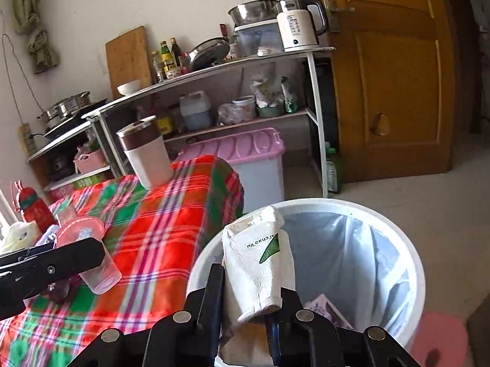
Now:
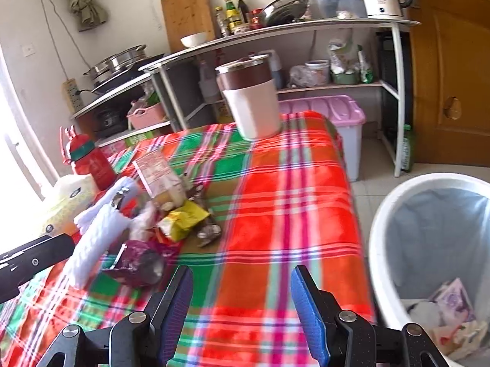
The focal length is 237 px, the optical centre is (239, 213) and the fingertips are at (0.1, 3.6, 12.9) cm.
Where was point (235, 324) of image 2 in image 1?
[102, 321]
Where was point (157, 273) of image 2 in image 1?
[66, 292]
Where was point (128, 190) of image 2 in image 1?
[55, 235]
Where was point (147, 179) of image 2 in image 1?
[63, 228]
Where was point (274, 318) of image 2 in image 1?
[122, 318]
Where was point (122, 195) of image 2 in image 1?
[51, 239]
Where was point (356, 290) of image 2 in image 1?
[172, 301]
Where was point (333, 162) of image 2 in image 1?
[196, 204]
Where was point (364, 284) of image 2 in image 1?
[182, 298]
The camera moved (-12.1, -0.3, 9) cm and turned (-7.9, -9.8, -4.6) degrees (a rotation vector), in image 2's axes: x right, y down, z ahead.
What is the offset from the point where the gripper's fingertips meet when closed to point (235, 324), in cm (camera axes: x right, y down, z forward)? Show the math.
Same point in image 1: (102, 321)
Lens distortion: too large to triangulate
Estimated depth ≈ 16.3 cm
Right of the camera ≈ -0.3 cm
Down from the camera ≈ 8.3 cm
Offset = (right, down, depth) − fingertips = (-0.3, 8.3, 16.3) − (0.1, 3.6, 12.9) = (-0.4, 4.7, 3.4) cm
Would closing now pinch that exact spot? no
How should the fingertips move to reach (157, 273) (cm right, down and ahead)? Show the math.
Same point in image 1: (66, 292)
Lens distortion: too large to triangulate
Estimated depth ≈ 20.5 cm
Right of the camera ≈ -7.6 cm
Down from the camera ≈ 5.6 cm
Offset = (right, down, depth) − fingertips = (-7.6, 5.6, 20.5) − (0.1, 3.6, 12.9) = (-7.7, 2.0, 7.6) cm
Would closing now pinch that exact spot? no
